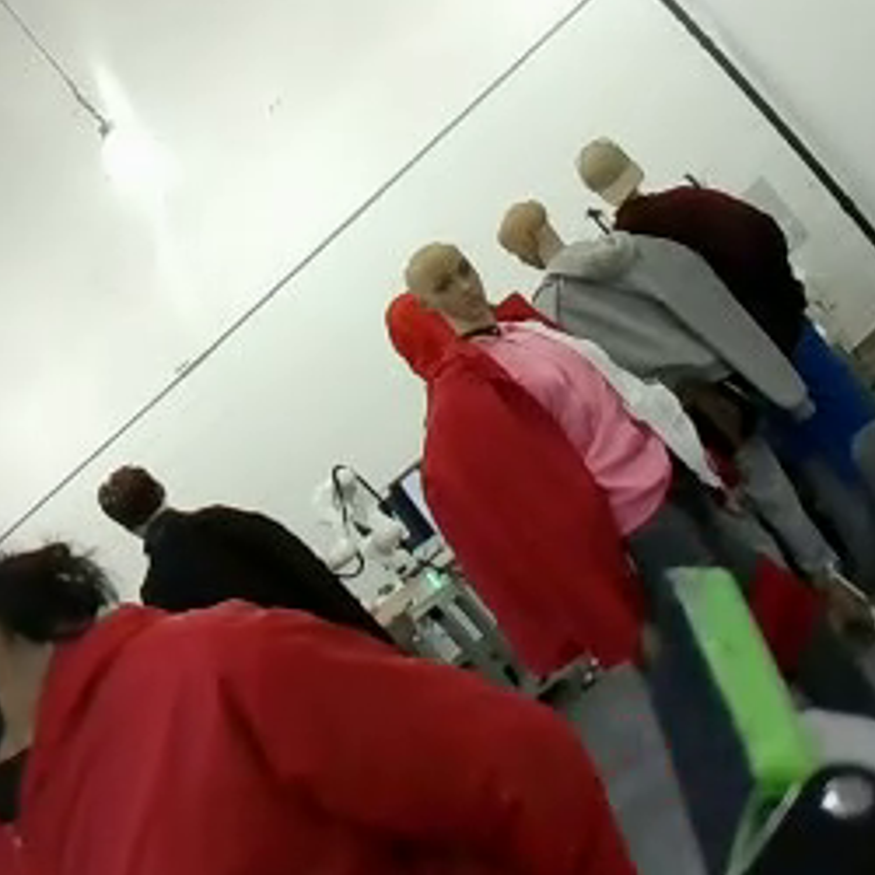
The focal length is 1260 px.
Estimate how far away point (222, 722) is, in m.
0.862
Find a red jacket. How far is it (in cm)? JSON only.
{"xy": [519, 505], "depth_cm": 241.6}
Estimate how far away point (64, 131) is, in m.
6.669
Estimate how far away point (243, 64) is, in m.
6.380
